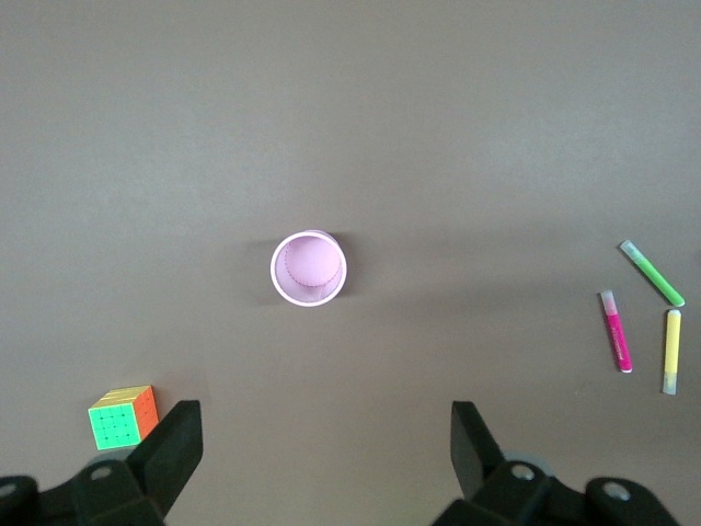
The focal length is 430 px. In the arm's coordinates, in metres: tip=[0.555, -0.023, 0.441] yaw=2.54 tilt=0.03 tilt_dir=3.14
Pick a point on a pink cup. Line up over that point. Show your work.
Pink cup: at (309, 267)
Spot straight below the gripper: (340, 288)
Error right in the image ≈ -0.041 m
Error up in the image ≈ 0.032 m
Image right, in the arm's axes = (cos(yaw), sin(yaw)) = (cos(2.54), sin(2.54)) = (-0.824, 0.566)
Image up, in the arm's axes = (-sin(yaw), cos(yaw)) = (-0.566, -0.824)
Move = error right × image right + error up × image up = -0.041 × (-0.824, 0.566) + 0.032 × (-0.566, -0.824) = (0.016, -0.050) m
New position = tip + move = (0.555, -0.023) + (0.016, -0.050) = (0.571, -0.073) m
Distance to move = √(0.016² + (-0.050)²) = 0.052 m
Lined up to begin with (within 0.02 m)? 0.052 ≥ 0.02, so no
